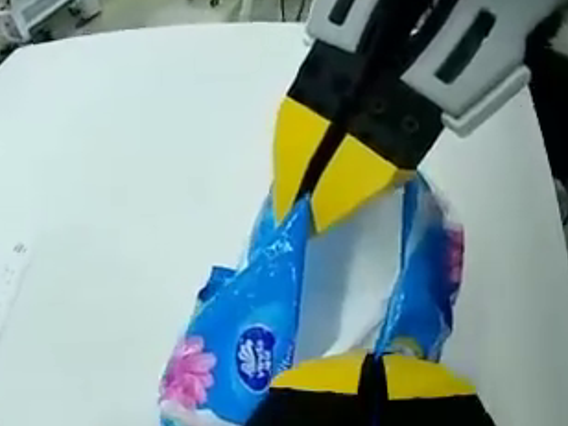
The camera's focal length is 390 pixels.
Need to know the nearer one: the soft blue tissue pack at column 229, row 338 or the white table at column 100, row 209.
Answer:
The soft blue tissue pack
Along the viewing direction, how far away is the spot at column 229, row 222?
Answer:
38.0 cm
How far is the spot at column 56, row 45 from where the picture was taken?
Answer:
74.7 cm
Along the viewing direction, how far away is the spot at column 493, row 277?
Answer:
29.8 cm
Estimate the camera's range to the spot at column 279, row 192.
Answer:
13.3 cm
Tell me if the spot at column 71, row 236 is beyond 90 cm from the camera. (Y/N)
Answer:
N
